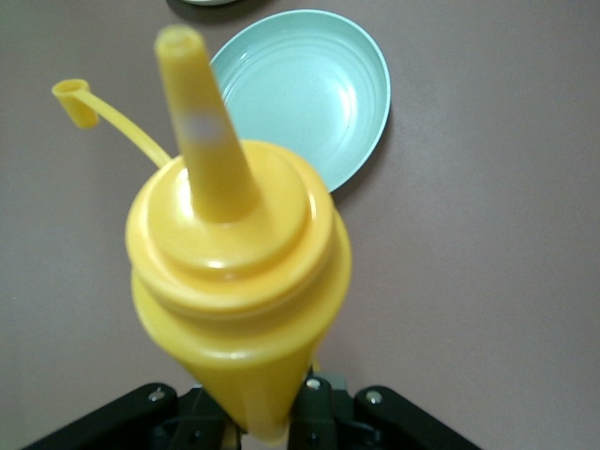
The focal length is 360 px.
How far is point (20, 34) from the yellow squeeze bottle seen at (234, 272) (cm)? 66.1
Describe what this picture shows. A black gripper holds a yellow squeeze bottle with its cap open above a grayish-brown surface, with a mint-green plate nearby.
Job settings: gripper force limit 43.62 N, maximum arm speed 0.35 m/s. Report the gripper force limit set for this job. The gripper force limit is 43.62 N.
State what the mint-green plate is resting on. The mint-green plate is resting on a plain grayish-brown surface.
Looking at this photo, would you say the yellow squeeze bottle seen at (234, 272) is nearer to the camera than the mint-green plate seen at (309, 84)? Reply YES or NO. YES.
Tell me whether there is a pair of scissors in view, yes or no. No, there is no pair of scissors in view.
